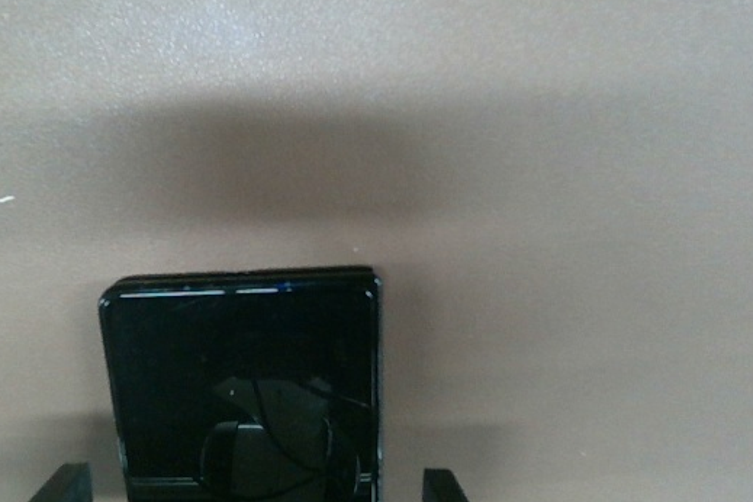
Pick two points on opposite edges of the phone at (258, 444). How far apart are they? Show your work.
Actual size ≈ 7.0 cm
Edges: (119, 446), (380, 444)
Size in the image = √((380 − 119)² + (446 − 444)²) = 261 px
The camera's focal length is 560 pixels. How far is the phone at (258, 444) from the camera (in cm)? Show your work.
Distance = focal length × actual size ÷ size in the image = 560 × 7.0 ÷ 261 = 15.0 cm
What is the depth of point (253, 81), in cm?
13.2
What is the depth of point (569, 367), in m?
0.156
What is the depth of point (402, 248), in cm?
14.5
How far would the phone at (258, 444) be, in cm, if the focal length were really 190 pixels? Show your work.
Distance = focal length × actual size ÷ size in the image = 190 × 7.0 ÷ 261 = 5.1 cm
